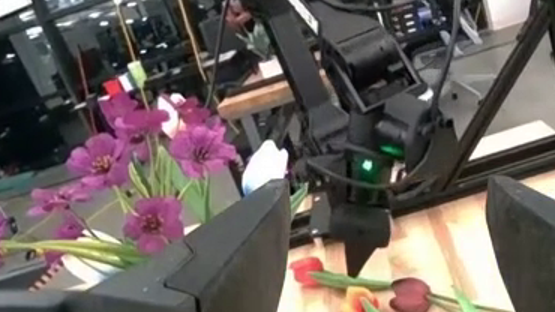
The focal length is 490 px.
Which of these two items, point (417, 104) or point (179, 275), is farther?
point (417, 104)

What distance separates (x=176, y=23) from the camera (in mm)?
4204

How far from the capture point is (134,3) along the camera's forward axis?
4.194 meters

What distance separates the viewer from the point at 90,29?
169.63 inches

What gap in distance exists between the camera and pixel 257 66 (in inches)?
92.47

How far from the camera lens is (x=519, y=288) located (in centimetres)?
8.7

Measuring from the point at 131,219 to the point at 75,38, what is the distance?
4485mm

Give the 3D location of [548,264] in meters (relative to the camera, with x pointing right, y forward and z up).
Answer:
(0.045, 0.076, -0.018)

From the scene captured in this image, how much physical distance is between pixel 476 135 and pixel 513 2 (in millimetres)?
3870

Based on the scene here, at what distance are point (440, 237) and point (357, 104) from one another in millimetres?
246

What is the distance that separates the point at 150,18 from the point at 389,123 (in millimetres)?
4083

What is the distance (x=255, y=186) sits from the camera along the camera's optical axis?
1.253 feet

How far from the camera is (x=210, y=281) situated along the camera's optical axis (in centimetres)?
6.6

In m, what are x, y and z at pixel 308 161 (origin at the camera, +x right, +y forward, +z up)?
(0.035, 0.543, -0.005)

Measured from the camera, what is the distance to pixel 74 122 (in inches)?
180.91

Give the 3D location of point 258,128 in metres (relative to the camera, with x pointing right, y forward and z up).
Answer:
(-0.073, 2.088, 0.120)

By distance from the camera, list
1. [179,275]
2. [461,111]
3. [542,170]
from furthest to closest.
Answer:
[461,111], [542,170], [179,275]

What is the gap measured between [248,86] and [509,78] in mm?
1633

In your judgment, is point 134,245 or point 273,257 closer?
point 273,257

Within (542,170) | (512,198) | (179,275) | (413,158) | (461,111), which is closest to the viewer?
(179,275)

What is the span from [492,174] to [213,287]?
2.315 feet

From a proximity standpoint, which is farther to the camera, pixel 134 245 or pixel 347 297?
pixel 347 297

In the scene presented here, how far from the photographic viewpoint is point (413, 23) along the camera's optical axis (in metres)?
2.071
